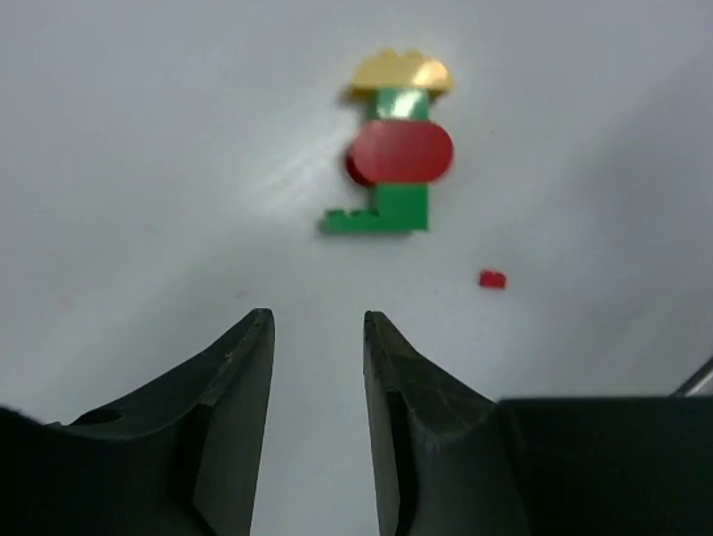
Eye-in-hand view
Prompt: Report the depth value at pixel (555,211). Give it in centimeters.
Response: Close to 36.4 cm.

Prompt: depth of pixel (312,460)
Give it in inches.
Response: Roughly 13.6 in from the viewpoint.

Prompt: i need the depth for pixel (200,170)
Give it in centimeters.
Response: 32.0 cm or so.

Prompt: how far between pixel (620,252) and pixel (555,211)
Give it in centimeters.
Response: I'd say 5.9 cm.

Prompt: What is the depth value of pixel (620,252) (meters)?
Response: About 0.375 m from the camera.

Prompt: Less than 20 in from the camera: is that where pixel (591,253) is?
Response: Yes.

